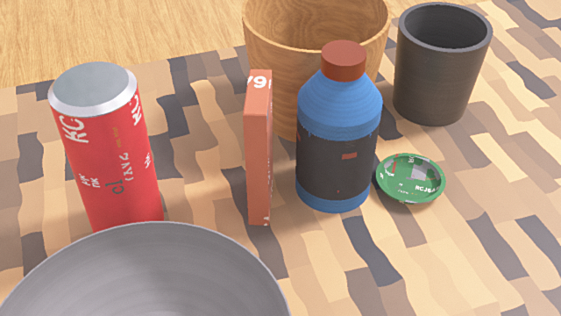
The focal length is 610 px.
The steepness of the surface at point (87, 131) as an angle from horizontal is 90°.
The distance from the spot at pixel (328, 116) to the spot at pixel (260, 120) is 0.049 m.
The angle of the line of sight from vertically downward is 46°.
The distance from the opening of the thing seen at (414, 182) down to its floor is 0.008 m.
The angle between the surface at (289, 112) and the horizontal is 81°.
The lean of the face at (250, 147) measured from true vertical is 0°.
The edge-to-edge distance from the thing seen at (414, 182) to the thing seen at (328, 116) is 0.004 m.
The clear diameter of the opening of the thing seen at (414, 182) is 0.048 m.
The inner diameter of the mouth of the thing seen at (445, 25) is 0.068 m.
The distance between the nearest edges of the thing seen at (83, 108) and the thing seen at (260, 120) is 0.064 m.
